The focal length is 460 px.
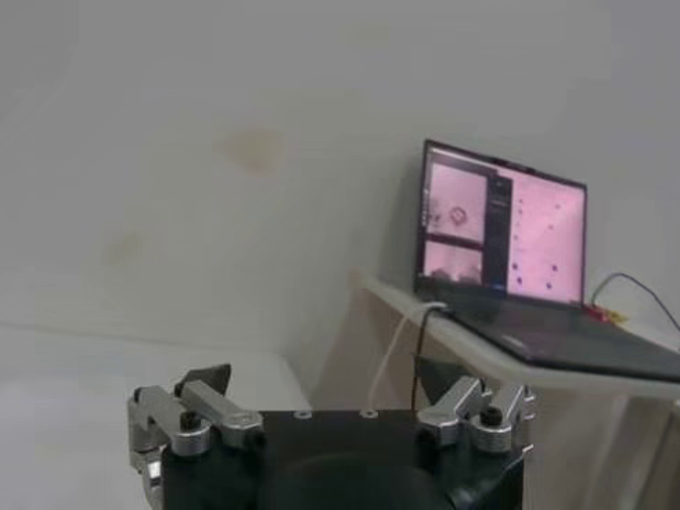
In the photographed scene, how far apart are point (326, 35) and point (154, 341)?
0.544 meters

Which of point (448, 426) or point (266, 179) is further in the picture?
point (266, 179)

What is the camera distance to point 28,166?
592mm

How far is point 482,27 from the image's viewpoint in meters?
0.804

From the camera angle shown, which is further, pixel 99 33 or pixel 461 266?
pixel 461 266

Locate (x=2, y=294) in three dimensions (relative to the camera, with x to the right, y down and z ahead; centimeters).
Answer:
(-47.7, 5.6, 60.3)

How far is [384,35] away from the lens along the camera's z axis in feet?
2.442

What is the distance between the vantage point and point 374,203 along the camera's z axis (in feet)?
2.591

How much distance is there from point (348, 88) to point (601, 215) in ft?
1.990

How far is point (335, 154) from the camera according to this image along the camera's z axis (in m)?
0.750

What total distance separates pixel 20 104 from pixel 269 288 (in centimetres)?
43.8

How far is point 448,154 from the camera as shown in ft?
2.589

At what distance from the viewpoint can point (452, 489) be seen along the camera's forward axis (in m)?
0.132

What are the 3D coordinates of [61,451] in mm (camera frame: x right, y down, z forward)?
(-253, 178, 390)

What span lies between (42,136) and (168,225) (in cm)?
20.4

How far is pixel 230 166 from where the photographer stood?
2.270 feet

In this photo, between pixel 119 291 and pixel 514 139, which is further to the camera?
pixel 514 139

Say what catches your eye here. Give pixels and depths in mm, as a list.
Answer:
- laptop (502, 229): 809 mm
